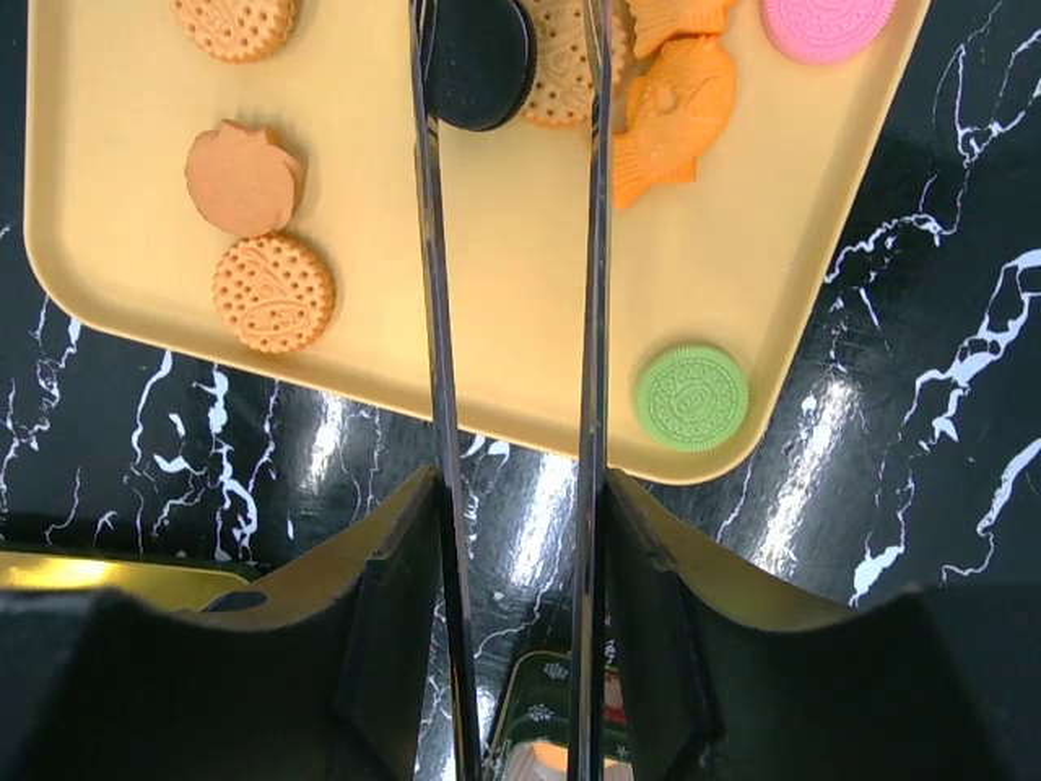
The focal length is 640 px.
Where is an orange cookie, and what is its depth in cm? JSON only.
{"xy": [272, 288], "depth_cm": 25.1}
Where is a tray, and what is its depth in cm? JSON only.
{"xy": [721, 256], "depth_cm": 24.6}
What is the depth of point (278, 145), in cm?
23.9
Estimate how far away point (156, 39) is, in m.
0.238
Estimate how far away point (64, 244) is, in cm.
26.2
